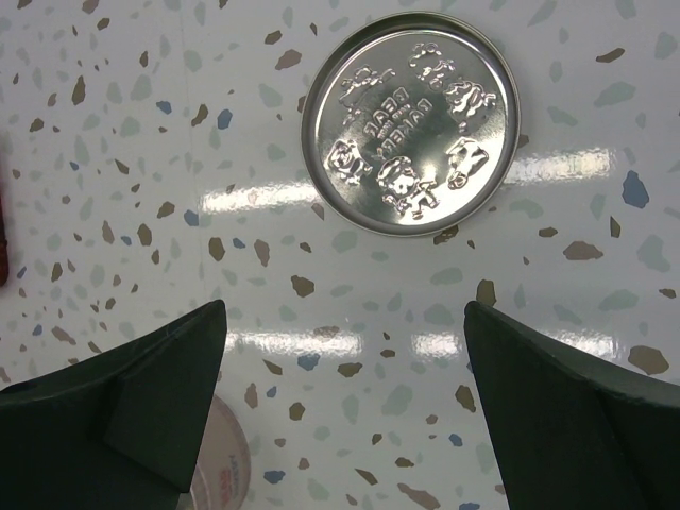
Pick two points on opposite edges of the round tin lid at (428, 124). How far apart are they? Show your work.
Real span ≈ 13.9 cm
Endpoints: (303, 124), (519, 124)
Apparent span = 519 - 303 = 216 px
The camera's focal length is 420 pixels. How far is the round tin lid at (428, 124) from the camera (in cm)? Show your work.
Distance from the camera = focal length * real span / apparent span = 420 * 13.9 / 216 = 27.0 cm
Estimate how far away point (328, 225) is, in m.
0.296
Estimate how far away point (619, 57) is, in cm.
23.3
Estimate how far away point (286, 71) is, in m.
0.295
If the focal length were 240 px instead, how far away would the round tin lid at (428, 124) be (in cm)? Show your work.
Distance from the camera = focal length * real span / apparent span = 240 * 13.9 / 216 = 15.4 cm
